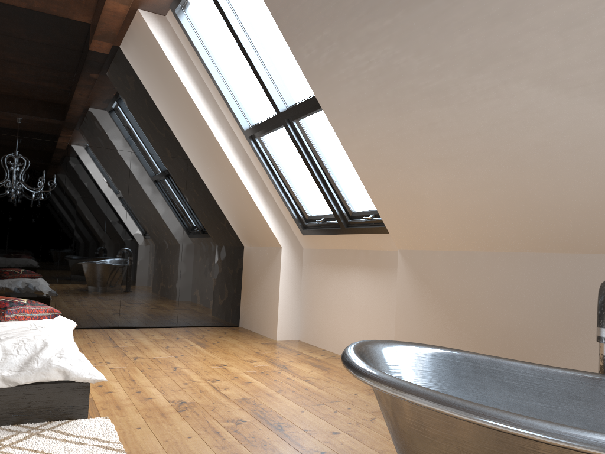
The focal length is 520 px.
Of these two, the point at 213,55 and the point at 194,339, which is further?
the point at 194,339

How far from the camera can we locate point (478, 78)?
2487 millimetres

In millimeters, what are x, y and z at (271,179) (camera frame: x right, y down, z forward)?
(-317, -485, 5348)

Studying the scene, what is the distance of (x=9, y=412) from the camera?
8.46 ft

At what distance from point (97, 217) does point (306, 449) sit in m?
4.20

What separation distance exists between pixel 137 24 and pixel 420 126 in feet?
11.5

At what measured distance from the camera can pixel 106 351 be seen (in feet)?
14.9

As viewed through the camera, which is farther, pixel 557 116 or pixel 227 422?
pixel 227 422

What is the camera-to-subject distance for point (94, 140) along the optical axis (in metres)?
5.81

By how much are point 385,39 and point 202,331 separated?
13.7 feet

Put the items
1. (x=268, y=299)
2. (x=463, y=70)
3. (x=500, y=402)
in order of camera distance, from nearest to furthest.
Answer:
(x=500, y=402), (x=463, y=70), (x=268, y=299)

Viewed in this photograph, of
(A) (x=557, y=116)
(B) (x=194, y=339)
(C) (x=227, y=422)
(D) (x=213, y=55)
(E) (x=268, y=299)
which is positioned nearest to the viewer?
(A) (x=557, y=116)

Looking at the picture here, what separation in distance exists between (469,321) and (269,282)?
9.83 feet

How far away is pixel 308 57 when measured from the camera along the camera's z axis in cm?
340

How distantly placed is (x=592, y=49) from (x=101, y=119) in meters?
5.13

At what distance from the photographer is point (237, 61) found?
468 cm

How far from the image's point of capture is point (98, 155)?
582cm

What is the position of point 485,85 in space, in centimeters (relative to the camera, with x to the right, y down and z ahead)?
(87, -67, 248)

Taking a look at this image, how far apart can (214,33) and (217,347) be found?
290 cm

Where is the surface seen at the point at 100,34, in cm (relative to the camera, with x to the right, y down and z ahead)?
(-207, -197, 537)

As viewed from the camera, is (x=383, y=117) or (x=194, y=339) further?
(x=194, y=339)

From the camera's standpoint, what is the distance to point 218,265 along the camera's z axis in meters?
6.45

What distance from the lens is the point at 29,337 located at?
9.12ft
